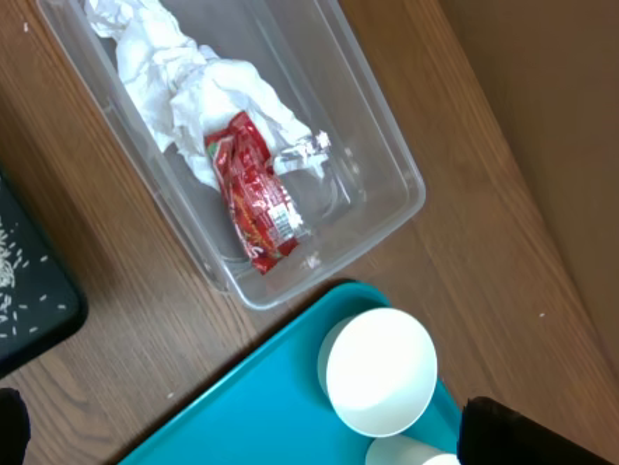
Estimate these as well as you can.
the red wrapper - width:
51 mm.
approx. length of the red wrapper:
126 mm.
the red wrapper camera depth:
411 mm.
